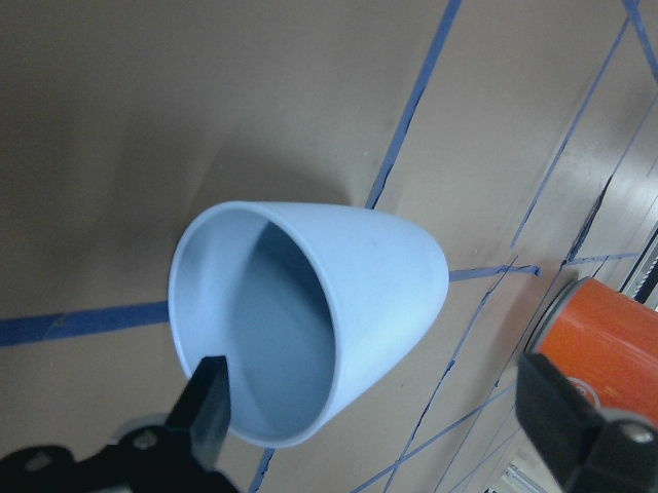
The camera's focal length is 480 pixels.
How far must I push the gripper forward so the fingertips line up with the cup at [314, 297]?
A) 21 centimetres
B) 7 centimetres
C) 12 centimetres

B

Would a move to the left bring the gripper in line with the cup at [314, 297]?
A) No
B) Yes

B

